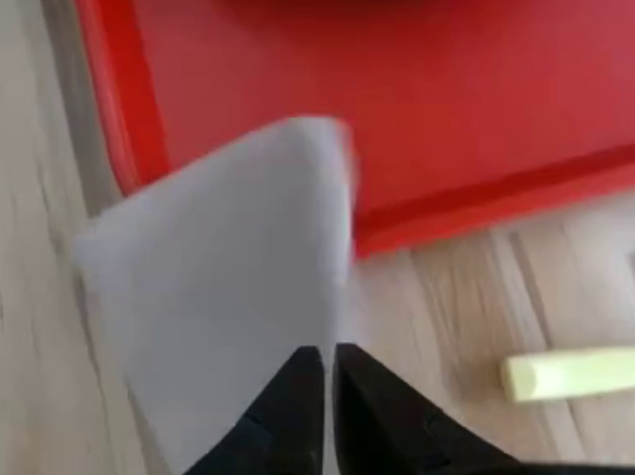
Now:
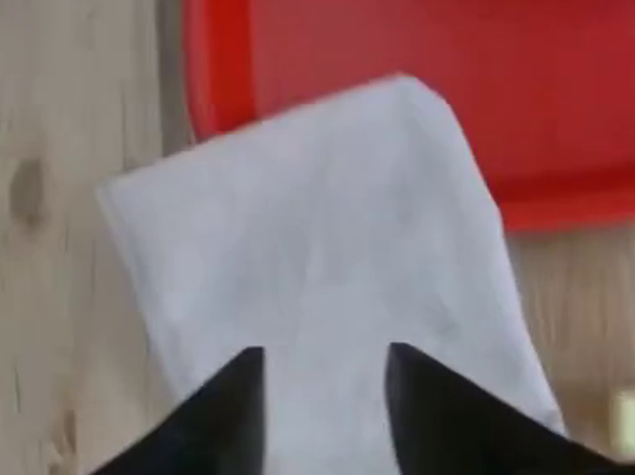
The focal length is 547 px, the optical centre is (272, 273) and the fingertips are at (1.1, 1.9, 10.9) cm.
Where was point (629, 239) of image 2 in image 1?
[489, 239]
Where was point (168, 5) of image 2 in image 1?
[72, 78]
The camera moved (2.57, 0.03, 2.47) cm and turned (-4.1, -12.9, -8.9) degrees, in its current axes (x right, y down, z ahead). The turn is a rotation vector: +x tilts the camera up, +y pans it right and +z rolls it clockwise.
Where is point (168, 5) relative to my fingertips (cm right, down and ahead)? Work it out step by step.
In image 1: (72, 78)
Lens distortion: small
Corrected for the turn = (72, 78) rotated by (4.1, 12.9, 8.9) degrees = (233, 24)
Shift in x = 233 - 168 = 65 px
Pixels from centre = 233 - 272 = -39 px
Depth = (focal length * move right - pixels from centre * move ahead) / shift = (547 * 2.57 - (-39) * 2.47) / 65 = (1405.79 - (-96.33)) / 65 = 1502.12 / 65 = 23.1 cm
Right of the camera = (x - centre x) * depth / focal length = (168 - 272) * 23.1 / 547 = -4.4 cm
Down from the camera = (y - centre y) * depth / focal length = (5 - 273) * 23.1 / 547 = -11.3 cm
Offset = (right, down, depth) - fingertips = (-4.4, -11.3, 23.1) - (1.1, 1.9, 10.9) = (-5.5, -13.2, 12.2) cm
Between the fingers? no
